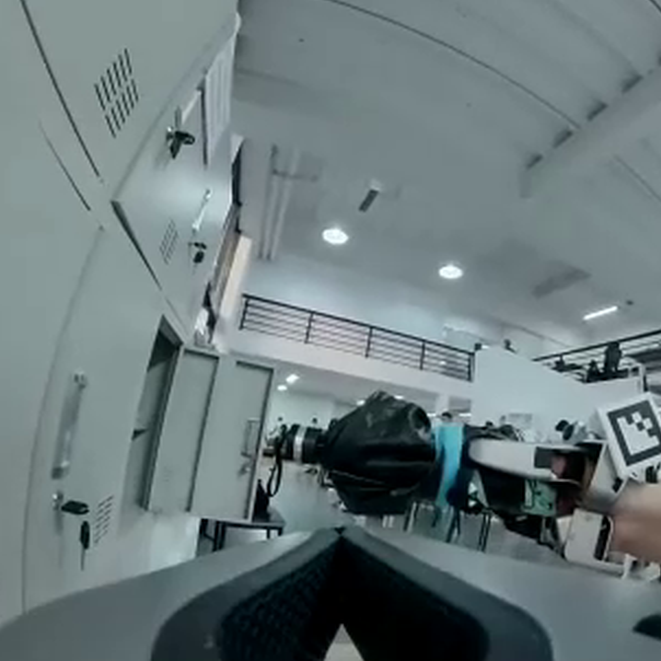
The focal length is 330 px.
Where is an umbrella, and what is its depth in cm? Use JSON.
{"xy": [384, 454], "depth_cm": 32.5}
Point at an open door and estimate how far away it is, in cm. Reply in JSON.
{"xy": [213, 436], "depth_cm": 81.5}
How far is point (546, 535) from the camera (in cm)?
30.1
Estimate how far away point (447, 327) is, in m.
6.921
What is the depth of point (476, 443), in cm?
31.0
